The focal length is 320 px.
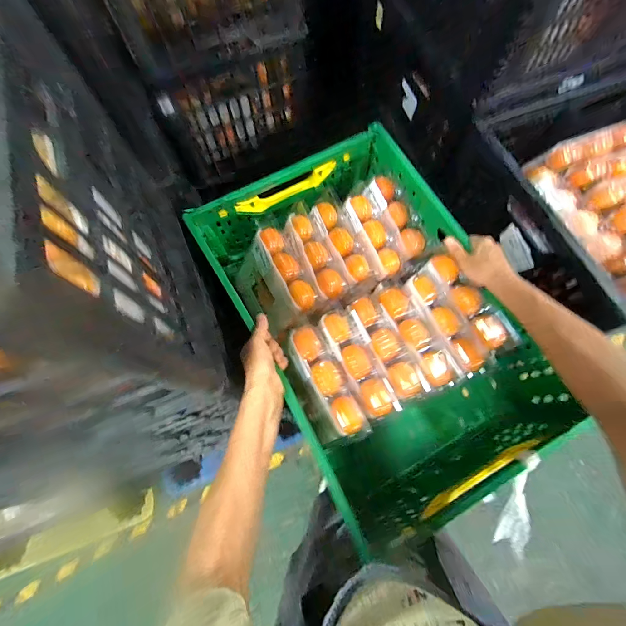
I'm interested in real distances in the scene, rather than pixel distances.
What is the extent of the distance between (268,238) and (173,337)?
12.83 inches

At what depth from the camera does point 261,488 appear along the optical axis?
39.0 centimetres

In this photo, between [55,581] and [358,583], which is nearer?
[358,583]

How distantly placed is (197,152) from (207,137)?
48 mm

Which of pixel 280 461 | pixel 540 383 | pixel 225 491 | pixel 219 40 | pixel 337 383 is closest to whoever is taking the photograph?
pixel 225 491

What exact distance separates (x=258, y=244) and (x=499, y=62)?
0.477 m

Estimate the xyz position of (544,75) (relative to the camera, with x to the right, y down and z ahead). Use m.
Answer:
(0.386, -0.397, 0.530)

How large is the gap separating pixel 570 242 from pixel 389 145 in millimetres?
343

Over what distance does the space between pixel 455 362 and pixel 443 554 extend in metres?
0.361

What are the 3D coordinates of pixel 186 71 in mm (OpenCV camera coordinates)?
(-257, -490, 646)

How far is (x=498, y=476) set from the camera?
1.438 ft

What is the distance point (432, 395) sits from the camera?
661 mm

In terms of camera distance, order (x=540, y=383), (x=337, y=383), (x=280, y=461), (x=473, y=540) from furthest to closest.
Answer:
1. (x=280, y=461)
2. (x=473, y=540)
3. (x=540, y=383)
4. (x=337, y=383)

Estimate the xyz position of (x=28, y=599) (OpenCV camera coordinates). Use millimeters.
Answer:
(-1203, 1213, 1344)

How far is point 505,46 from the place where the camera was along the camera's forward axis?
0.466 metres

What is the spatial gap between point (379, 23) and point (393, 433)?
91.3cm

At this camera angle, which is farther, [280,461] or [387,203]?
[280,461]

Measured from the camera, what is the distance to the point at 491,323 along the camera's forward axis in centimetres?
51.7

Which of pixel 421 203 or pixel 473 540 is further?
pixel 473 540

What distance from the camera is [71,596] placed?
1.398m

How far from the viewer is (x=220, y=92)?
2.306 feet

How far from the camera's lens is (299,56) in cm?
73.5

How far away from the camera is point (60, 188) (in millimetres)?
218
